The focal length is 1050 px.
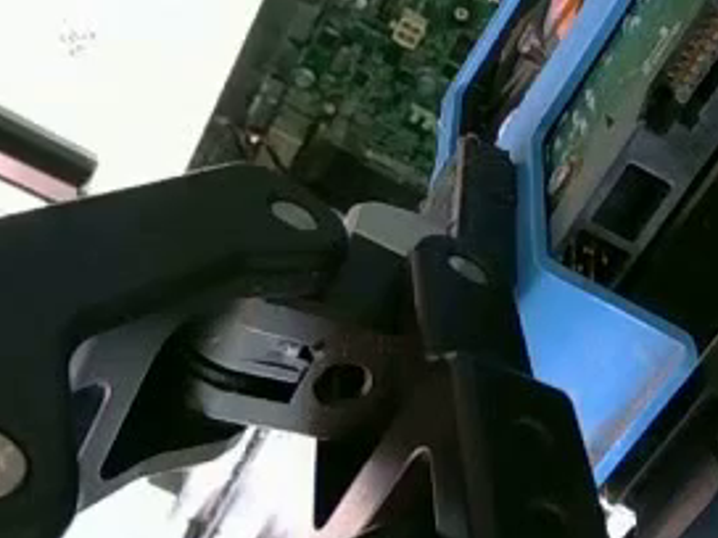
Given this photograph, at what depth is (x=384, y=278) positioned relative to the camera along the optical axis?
4.67 inches

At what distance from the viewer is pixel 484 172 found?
15.7 centimetres

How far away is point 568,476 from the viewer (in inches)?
3.44

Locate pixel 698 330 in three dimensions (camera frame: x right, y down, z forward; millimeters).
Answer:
(47, 9, 141)

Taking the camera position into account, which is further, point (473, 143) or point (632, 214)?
point (473, 143)

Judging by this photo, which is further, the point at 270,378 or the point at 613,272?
the point at 613,272

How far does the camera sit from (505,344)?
0.108 m

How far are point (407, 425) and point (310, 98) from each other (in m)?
0.357

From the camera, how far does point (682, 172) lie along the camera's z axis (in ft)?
0.438

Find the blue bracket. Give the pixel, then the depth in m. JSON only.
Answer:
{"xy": [587, 346], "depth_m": 0.133}

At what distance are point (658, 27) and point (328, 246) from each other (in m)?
0.058

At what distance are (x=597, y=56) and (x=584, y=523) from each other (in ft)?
0.303

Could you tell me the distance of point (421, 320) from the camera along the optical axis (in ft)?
0.350

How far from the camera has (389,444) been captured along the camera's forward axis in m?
0.102

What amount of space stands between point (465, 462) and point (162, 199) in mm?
43

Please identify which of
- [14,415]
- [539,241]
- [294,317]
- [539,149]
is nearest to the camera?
[14,415]

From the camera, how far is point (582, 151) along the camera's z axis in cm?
14.7

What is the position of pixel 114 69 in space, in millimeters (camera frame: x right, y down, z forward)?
(-66, -54, 300)
